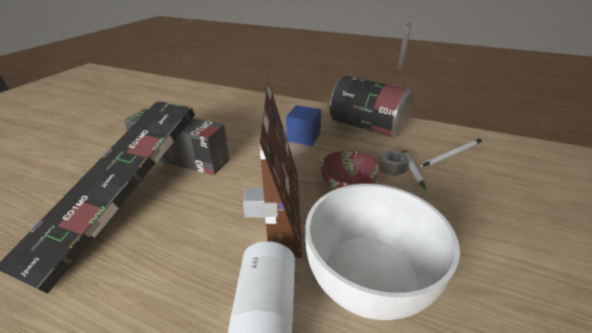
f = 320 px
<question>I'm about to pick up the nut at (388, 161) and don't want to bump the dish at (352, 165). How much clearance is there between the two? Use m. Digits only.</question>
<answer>0.016</answer>
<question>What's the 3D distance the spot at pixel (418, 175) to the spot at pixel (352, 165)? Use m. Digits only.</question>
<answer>0.082</answer>
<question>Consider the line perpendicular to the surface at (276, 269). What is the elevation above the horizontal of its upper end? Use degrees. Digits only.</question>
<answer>66</answer>
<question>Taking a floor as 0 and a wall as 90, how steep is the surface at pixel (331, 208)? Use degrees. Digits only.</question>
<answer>84</answer>
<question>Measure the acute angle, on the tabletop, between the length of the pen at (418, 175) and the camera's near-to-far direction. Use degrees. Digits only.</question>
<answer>2</answer>
